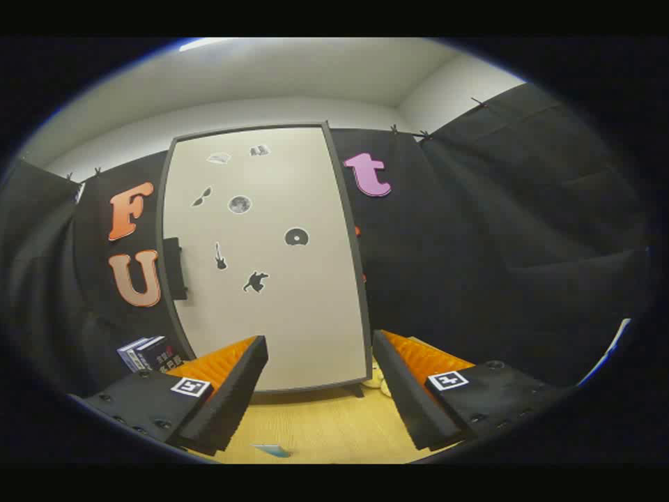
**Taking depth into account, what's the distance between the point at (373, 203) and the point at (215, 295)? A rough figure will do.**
Approximately 33 in.

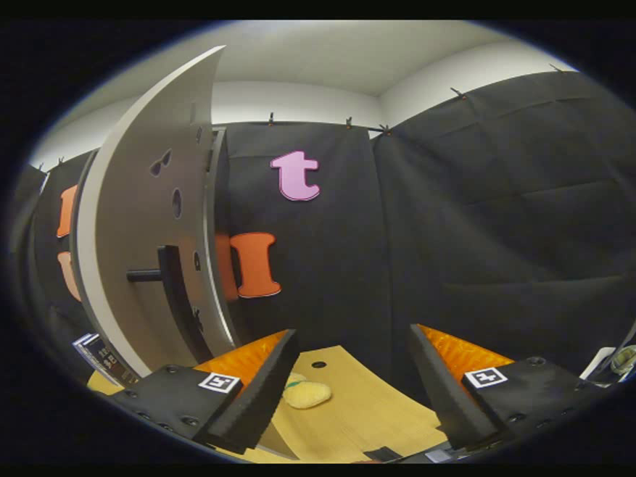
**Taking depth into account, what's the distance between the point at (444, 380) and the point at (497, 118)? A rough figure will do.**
Approximately 40 in.

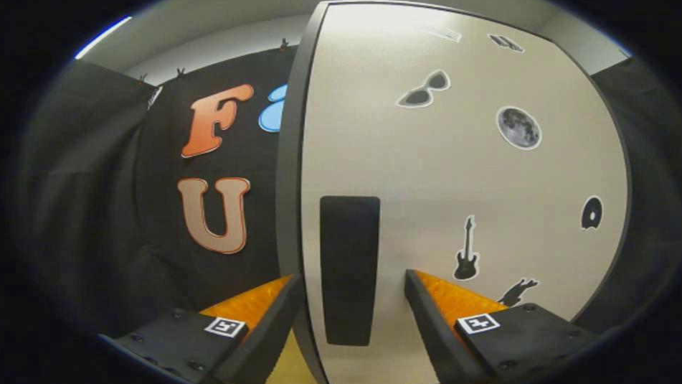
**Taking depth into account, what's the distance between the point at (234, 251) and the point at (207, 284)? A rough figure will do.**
Approximately 8 in.

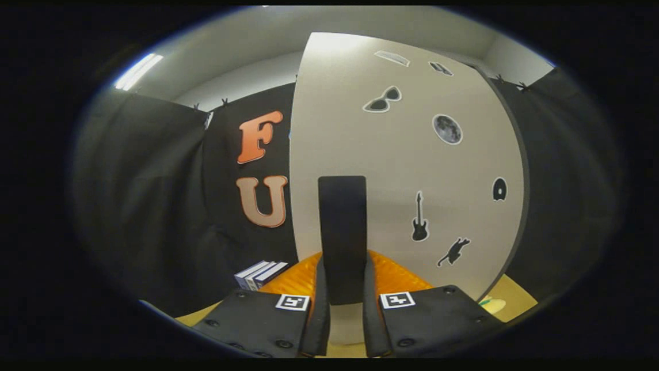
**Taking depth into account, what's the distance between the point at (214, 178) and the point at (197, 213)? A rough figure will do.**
Approximately 10 in.

